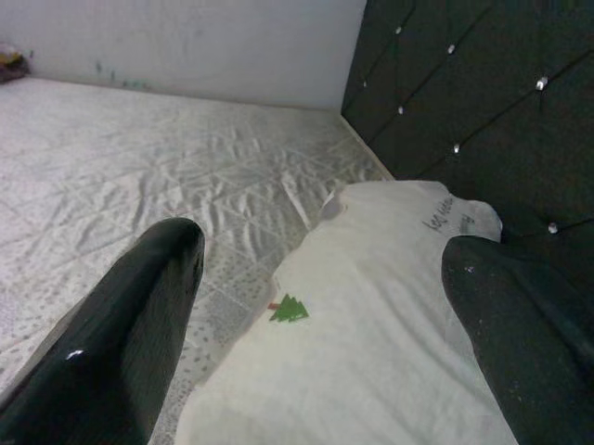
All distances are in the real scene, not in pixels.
- need distance point x=117, y=272 to point x=261, y=327
- roughly 355 mm
- need distance point x=303, y=190 to point x=412, y=313
- roughly 547 mm
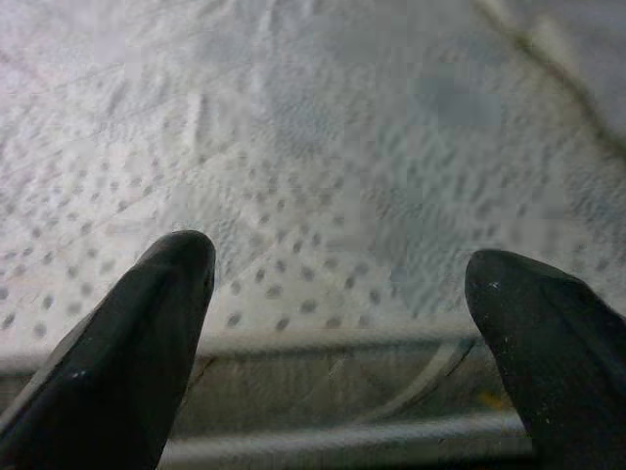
- need distance point x=232, y=141 to point x=61, y=167
- roughly 132 mm
- need distance point x=227, y=177 to point x=413, y=384
- roughly 189 mm
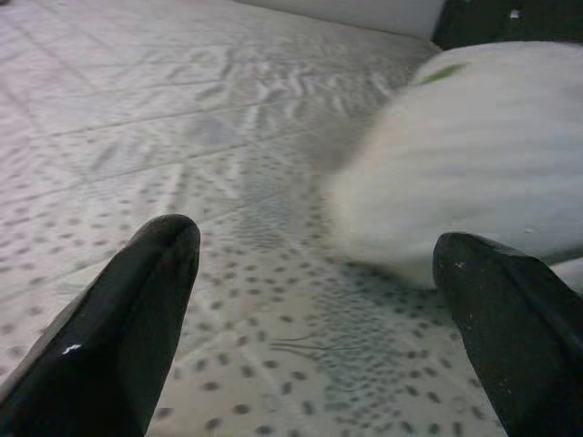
- need distance point x=41, y=94 to point x=473, y=186
- roughly 500 mm
- need distance point x=334, y=359 to point x=239, y=290
- roughly 83 mm
